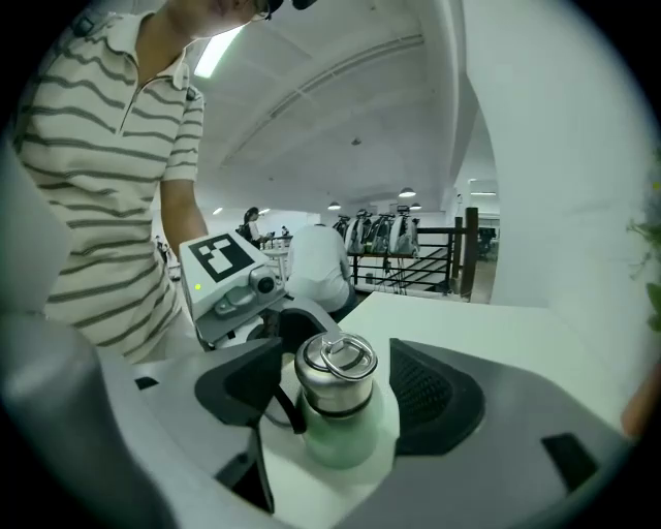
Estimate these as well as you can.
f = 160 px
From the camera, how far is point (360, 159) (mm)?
3474 millimetres
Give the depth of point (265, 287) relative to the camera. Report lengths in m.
0.152 metres
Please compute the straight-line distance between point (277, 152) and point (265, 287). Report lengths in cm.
419.0 centimetres
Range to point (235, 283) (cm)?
13.8 centimetres
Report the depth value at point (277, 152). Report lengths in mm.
3142 millimetres
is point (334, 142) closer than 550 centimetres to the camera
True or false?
true
